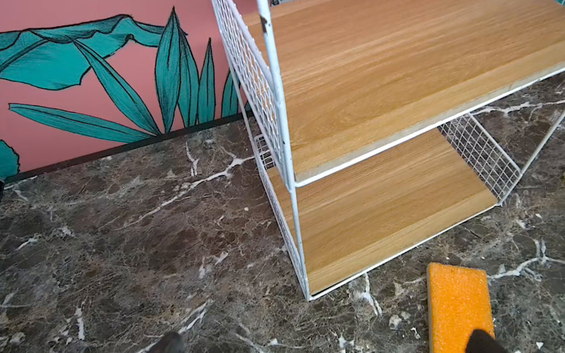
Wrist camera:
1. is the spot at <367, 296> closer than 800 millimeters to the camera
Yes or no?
Yes.
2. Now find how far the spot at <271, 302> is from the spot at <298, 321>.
About 40 millimeters.
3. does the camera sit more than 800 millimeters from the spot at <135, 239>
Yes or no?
No.
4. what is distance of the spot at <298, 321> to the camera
About 404 millimeters.
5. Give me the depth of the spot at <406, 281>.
About 407 millimeters.
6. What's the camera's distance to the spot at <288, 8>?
About 317 millimeters.
